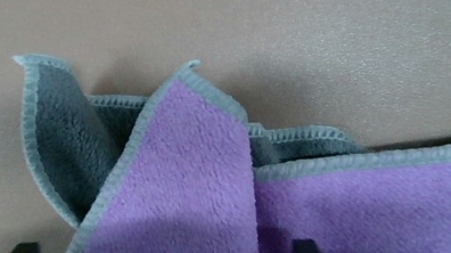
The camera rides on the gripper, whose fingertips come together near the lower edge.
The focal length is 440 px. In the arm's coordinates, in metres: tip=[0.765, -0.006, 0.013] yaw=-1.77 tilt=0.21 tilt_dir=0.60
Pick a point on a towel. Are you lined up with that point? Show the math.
Towel: at (205, 245)
Going straight down, the gripper lands at: (168, 247)
Gap right in the picture ≈ 0.015 m
Gap up in the picture ≈ 0.006 m
Picture right, in the arm's axes = (cos(yaw), sin(yaw)) = (cos(-1.77), sin(-1.77)) = (-0.198, -0.980)
Picture up, in the arm's axes = (-sin(yaw), cos(yaw)) = (0.980, -0.198)
Move = gap right * picture right + gap up * picture up = 0.015 * (-0.198, -0.980) + 0.006 * (0.980, -0.198) = (0.003, -0.016) m
New position = tip + move = (0.765, -0.006) + (0.003, -0.016) = (0.768, -0.022) m
Distance to move = sqrt(0.003^2 + (-0.016)^2) = 0.016 m
Lined up (within 0.02 m)? 0.016 < 0.02, so yes
